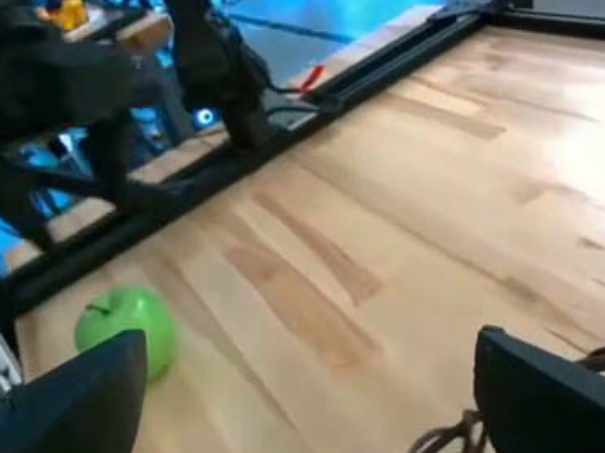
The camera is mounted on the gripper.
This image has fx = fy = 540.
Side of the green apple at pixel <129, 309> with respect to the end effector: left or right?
Left.
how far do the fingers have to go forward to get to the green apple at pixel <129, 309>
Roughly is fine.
31 centimetres.
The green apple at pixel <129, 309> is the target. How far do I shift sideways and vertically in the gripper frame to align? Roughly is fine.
Left 13 centimetres / down 13 centimetres.
